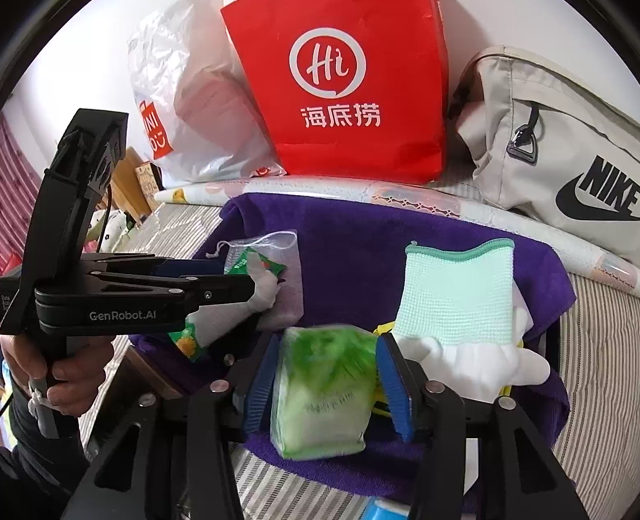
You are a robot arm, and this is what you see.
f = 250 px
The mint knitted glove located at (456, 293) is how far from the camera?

It's 4.8 inches away.

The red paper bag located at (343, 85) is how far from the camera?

It's 8.6 inches away.

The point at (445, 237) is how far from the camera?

It's 7.8 inches away.

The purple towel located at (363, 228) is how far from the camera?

It's 9.2 inches away.

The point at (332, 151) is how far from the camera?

It's 11.6 inches away.

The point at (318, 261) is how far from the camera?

It's 9.4 inches away.

